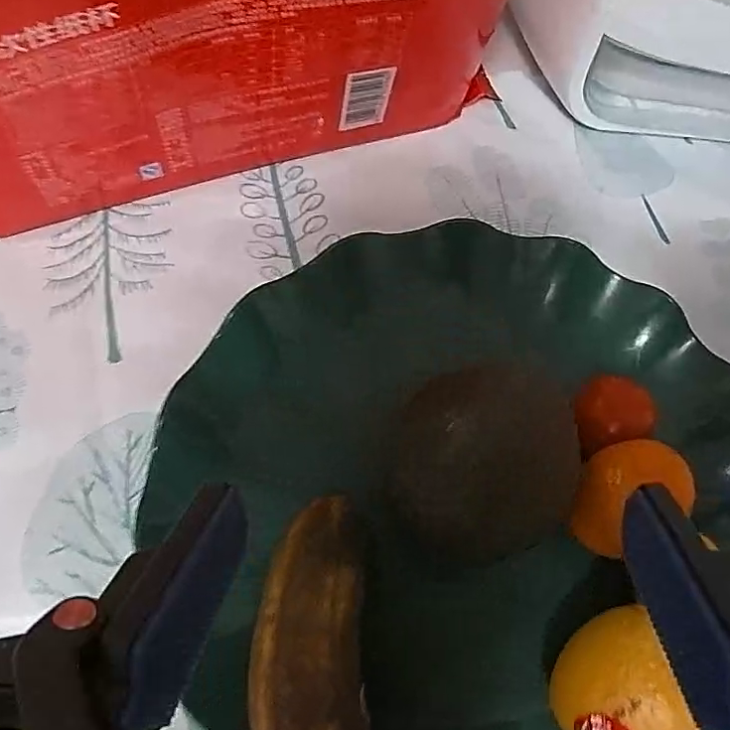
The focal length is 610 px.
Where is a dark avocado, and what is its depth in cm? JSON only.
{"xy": [481, 457], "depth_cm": 17.2}
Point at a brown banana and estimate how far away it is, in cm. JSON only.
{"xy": [322, 715], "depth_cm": 14.4}
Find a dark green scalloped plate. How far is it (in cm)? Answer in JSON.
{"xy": [431, 298], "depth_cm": 24.5}
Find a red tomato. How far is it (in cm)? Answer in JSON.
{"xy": [617, 414], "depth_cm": 21.8}
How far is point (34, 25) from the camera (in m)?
0.15
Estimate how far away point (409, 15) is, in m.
0.22
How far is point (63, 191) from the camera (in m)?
0.23
